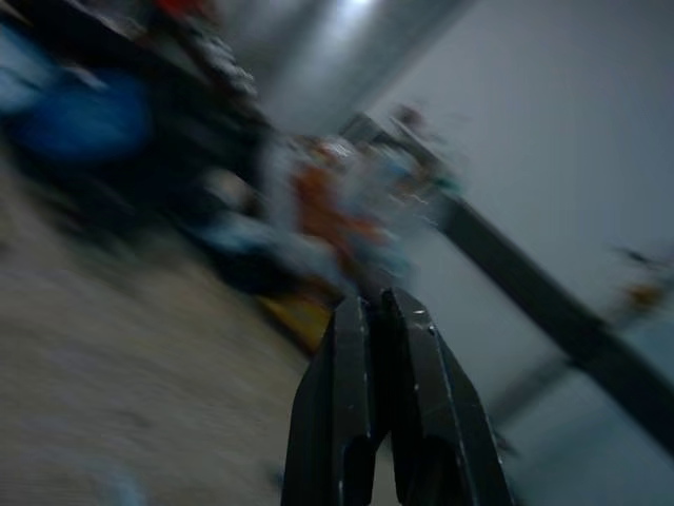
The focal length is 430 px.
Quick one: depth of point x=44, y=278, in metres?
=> 0.219
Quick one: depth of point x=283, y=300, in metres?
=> 0.426
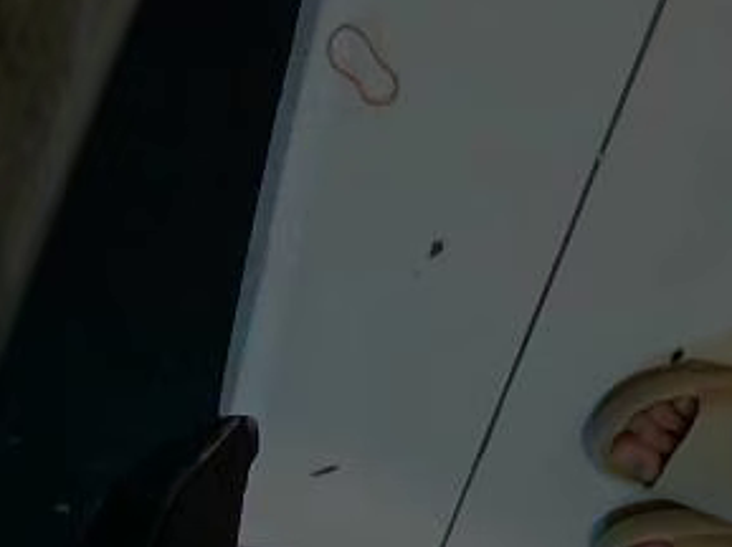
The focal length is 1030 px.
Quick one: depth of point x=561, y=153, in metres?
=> 0.621
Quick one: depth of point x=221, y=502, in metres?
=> 0.105
